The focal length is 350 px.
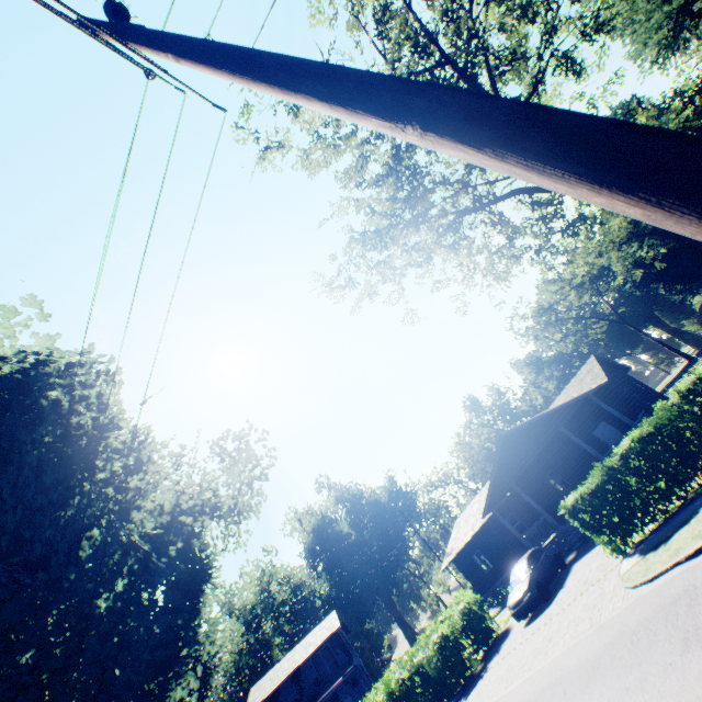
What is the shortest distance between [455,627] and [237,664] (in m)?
73.2

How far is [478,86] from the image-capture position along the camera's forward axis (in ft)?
49.2

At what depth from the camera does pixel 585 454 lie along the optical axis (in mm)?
24234

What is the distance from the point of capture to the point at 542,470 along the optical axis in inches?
1030

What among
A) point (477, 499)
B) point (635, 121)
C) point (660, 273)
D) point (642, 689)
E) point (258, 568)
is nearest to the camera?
point (642, 689)

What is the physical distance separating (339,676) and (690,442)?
36.8m

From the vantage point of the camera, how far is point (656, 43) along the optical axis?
3684 centimetres

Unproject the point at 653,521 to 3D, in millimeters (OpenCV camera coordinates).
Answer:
(9625, 5433, 11180)

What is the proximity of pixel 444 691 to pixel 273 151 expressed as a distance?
26.4m

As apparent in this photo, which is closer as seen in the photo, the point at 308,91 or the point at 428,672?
the point at 308,91

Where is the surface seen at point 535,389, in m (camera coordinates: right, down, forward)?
(40.08, 8.45, 76.12)

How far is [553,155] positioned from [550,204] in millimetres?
18706

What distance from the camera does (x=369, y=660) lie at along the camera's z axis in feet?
243

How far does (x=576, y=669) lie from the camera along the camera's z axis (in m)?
8.53

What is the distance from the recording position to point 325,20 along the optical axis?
15070mm

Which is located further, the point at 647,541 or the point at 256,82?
the point at 647,541

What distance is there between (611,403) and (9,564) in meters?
30.3

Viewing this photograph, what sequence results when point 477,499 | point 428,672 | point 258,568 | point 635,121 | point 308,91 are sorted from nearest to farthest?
point 308,91 → point 428,672 → point 477,499 → point 635,121 → point 258,568

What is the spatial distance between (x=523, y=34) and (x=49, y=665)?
33413 mm

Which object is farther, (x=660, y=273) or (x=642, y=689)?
(x=660, y=273)

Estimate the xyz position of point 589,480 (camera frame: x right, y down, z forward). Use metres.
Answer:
(8.89, 4.85, 13.09)

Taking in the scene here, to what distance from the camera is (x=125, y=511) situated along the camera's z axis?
11148 millimetres

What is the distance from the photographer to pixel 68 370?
35.8 ft
